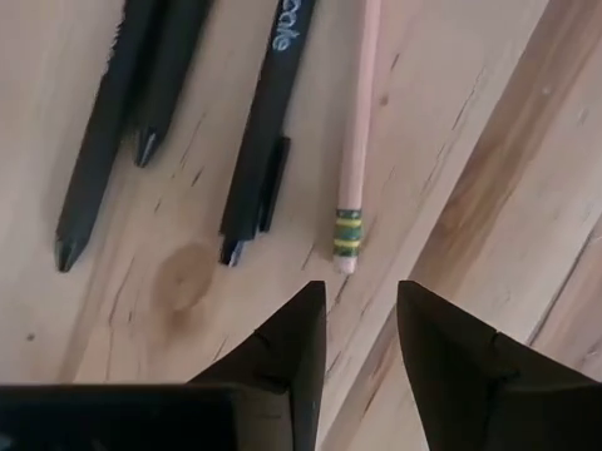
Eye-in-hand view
how about the green-banded eraser seen at x=348, y=234, is it farther than 5 cm from the camera -> yes
Estimate the camera's range to pixel x=220, y=274. Report lengths in cm. -> 13.9 cm
Depth to pixel x=107, y=348, please. Report lengths in cm. -> 14.7 cm
Of pixel x=28, y=206 and pixel x=419, y=342, which one is farther from the camera? -> pixel x=28, y=206
